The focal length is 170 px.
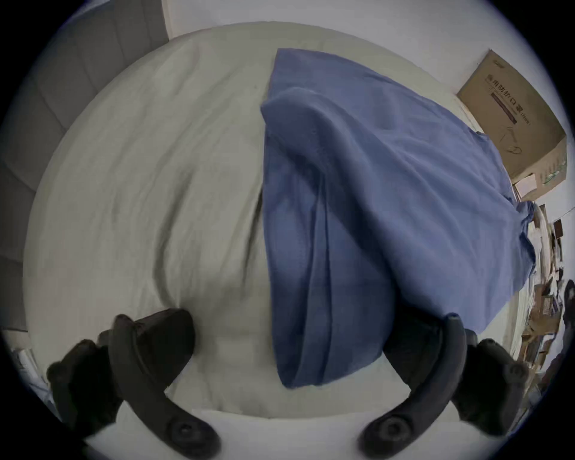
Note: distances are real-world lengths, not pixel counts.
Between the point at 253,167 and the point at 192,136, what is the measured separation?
52mm

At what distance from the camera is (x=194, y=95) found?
3.74 inches

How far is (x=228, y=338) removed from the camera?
0.068 m

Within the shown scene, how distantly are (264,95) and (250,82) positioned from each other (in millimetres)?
29

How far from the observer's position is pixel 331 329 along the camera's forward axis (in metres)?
0.067

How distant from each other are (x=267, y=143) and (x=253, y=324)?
9.5 centimetres

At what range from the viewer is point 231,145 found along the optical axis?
0.291 feet

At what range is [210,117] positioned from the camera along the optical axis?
92 millimetres

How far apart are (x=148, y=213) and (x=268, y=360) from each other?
103 millimetres

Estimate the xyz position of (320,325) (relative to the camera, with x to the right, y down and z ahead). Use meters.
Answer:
(0.015, 0.042, 0.068)

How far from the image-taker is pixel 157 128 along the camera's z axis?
0.085 meters

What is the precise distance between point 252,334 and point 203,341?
25 millimetres

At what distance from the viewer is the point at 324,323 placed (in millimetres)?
68

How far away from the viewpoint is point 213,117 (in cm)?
9.2

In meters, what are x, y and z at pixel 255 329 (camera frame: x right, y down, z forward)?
(-0.015, 0.047, 0.072)

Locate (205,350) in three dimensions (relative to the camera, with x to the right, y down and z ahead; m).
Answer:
(-0.040, 0.059, 0.063)

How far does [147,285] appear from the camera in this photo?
2.58 inches
